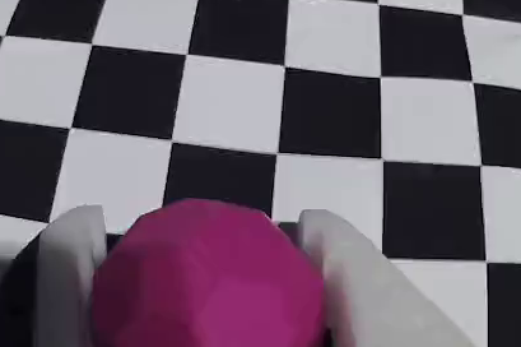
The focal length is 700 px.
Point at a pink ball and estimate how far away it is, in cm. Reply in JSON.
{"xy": [206, 319], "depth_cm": 8.2}
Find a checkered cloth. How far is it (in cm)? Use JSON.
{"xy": [364, 49], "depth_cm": 14.5}
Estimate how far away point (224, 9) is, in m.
0.150
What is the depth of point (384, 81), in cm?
14.0
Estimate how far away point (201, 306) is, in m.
0.082
